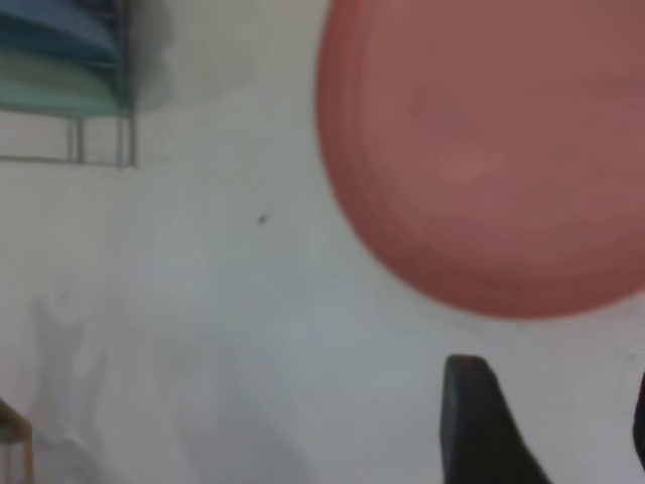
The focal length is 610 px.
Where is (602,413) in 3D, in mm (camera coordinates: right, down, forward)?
(112, 66, 244)

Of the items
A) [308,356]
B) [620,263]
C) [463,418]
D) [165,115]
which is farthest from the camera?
[165,115]

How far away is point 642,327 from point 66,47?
0.383 meters

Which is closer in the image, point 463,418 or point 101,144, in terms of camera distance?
point 463,418

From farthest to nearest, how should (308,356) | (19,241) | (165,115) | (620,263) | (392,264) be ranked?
(19,241) > (165,115) > (308,356) > (392,264) > (620,263)

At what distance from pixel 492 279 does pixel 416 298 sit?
0.043m

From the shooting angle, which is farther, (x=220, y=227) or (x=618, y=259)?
(x=220, y=227)

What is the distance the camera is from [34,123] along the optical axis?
23.48 inches

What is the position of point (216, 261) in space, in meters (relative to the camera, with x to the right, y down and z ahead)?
(-0.068, 0.010, 0.413)

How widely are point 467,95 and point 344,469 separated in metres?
0.208

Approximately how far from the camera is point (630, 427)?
0.237m

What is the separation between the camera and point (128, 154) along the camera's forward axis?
1.587 ft

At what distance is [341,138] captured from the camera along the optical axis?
323mm

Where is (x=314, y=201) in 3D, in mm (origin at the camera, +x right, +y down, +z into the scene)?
(-1, -26, 348)

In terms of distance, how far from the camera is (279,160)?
367 millimetres

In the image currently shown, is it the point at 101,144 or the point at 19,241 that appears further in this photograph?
the point at 19,241

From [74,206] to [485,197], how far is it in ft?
1.321

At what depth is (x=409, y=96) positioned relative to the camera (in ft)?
0.979

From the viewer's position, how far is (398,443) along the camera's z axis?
0.313 metres

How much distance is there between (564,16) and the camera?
248mm

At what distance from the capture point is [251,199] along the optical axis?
386 mm

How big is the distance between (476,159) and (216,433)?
26.2 cm

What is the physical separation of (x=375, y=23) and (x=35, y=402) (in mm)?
521
